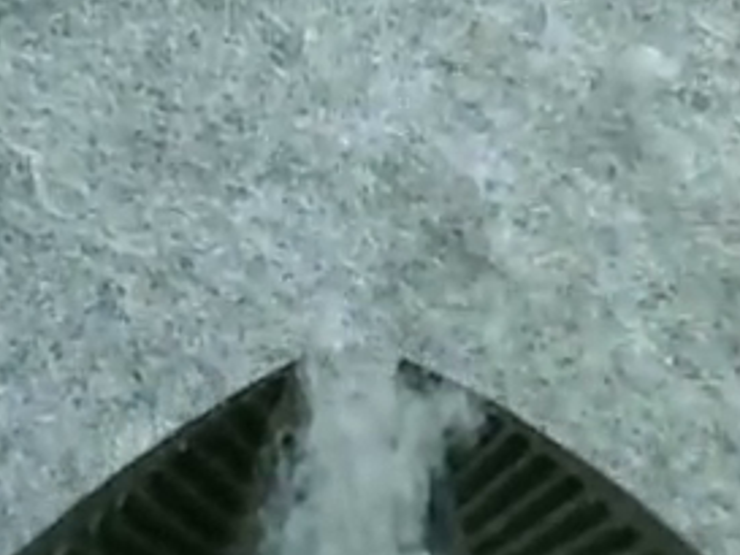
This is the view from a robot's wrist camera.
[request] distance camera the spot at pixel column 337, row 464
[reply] 13.2 centimeters
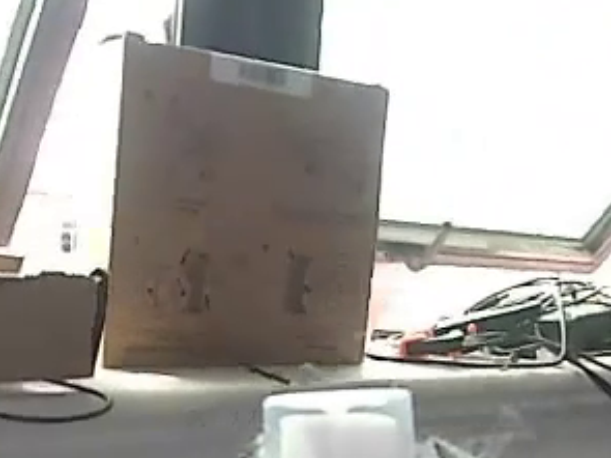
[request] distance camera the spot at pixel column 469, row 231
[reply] 131.7 centimeters
